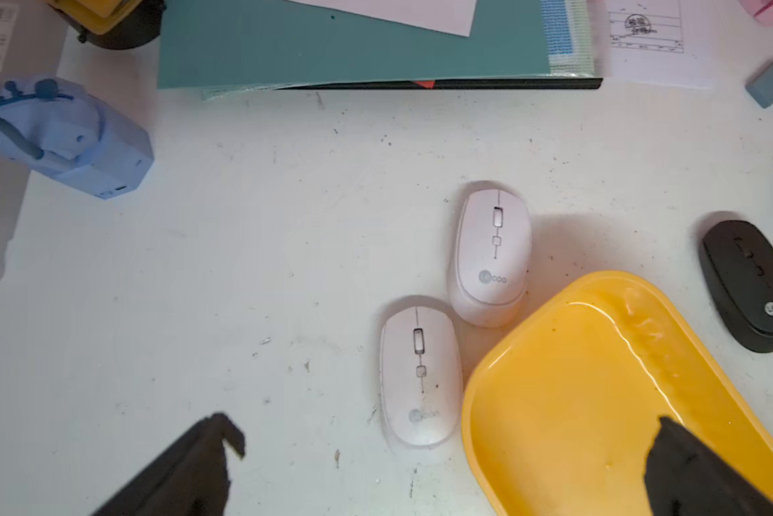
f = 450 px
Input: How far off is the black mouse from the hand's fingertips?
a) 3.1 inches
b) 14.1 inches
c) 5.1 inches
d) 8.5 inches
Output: b)
